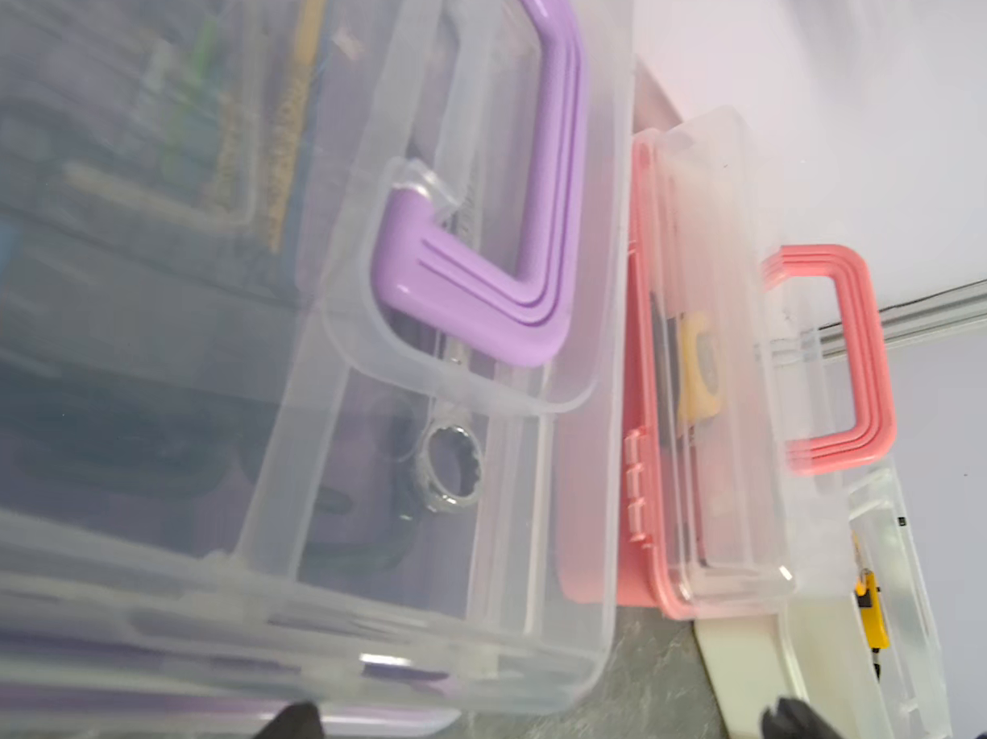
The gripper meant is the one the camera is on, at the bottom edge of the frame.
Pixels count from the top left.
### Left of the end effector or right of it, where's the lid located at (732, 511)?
Hmm, right.

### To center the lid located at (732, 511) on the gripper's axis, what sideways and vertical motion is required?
Move the gripper 94 mm right and 61 mm down.

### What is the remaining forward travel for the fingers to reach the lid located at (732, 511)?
149 mm ahead.

